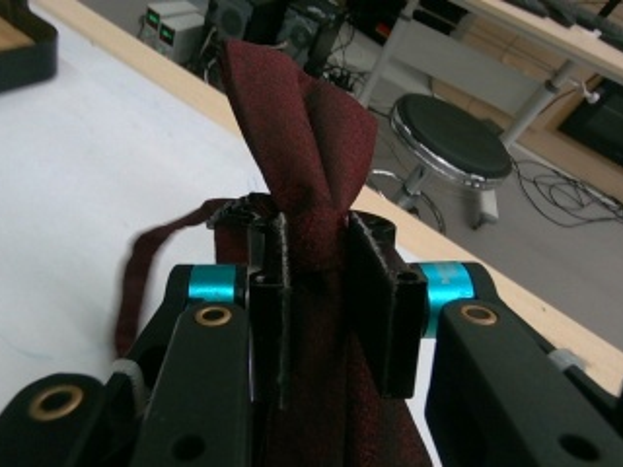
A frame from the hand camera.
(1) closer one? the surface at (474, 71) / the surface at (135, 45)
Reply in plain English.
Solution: Should be the surface at (135, 45).
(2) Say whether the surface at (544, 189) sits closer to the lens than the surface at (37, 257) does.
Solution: No.
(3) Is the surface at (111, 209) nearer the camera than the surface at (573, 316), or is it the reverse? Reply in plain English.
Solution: The surface at (111, 209) is nearer.
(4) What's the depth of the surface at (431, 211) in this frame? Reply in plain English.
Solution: The surface at (431, 211) sits about 160 cm away.
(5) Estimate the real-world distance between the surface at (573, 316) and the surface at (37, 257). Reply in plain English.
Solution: 169 cm
